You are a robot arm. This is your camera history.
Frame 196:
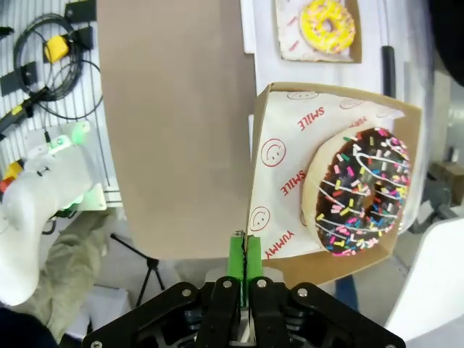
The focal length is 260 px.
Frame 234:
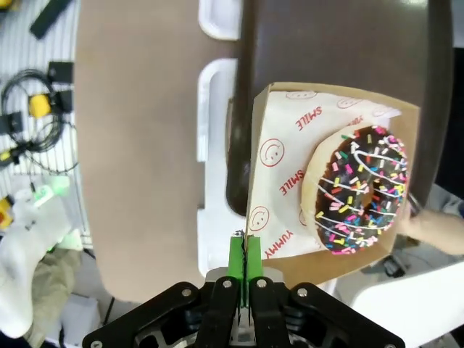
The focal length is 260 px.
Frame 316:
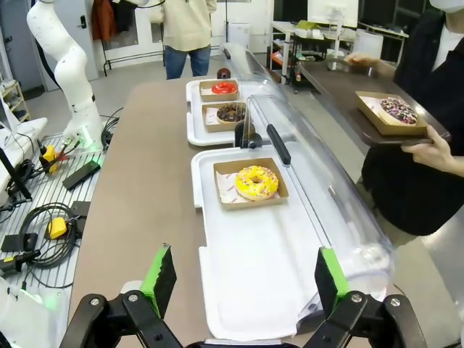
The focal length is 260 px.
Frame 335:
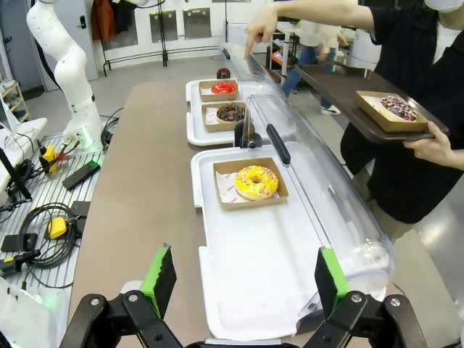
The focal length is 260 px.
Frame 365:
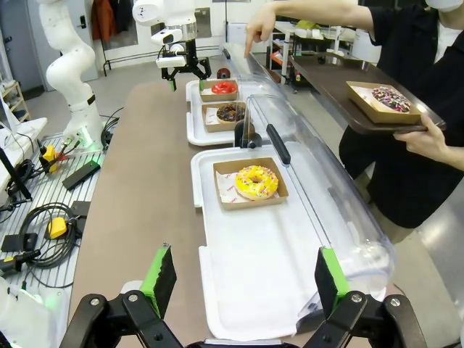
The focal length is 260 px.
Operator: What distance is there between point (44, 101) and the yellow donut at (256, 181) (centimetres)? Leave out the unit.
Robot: 425.8
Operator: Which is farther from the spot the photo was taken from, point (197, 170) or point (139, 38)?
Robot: point (139, 38)
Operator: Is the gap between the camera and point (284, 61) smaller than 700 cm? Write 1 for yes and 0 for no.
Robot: 1
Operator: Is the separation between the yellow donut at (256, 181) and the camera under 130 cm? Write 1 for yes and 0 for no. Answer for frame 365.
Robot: 1
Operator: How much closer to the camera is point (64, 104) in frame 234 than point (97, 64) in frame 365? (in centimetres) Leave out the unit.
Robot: 310.4
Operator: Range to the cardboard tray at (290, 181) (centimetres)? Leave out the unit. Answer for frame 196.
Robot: 16.6
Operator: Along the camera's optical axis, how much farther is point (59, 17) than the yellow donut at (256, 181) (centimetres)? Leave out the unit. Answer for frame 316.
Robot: 221.7
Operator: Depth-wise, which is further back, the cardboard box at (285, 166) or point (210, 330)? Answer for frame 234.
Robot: cardboard box at (285, 166)
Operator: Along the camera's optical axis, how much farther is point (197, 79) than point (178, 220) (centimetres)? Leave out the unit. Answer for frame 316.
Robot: 58.2
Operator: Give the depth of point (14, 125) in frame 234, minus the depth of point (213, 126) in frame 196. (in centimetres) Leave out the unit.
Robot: 10.1
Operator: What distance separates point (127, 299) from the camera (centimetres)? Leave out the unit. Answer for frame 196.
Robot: 174.7
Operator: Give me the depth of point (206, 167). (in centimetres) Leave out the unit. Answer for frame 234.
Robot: 48.6
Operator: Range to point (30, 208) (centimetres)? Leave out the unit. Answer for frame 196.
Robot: 37.2
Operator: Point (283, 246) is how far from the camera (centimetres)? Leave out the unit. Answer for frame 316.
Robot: 47.4
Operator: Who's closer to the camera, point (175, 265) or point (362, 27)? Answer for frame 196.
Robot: point (362, 27)
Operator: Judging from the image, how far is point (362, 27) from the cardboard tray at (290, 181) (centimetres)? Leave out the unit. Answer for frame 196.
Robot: 38.8
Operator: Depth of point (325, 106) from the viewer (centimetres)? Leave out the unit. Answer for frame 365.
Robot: 274.4
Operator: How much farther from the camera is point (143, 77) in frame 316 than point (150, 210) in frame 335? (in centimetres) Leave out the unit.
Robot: 288.6
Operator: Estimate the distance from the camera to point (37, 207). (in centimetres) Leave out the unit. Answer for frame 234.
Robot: 55.3
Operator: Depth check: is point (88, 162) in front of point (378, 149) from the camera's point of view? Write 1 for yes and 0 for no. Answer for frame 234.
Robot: 0
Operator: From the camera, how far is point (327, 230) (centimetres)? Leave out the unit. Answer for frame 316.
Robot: 28.9
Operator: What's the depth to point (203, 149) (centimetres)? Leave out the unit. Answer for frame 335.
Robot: 70.9
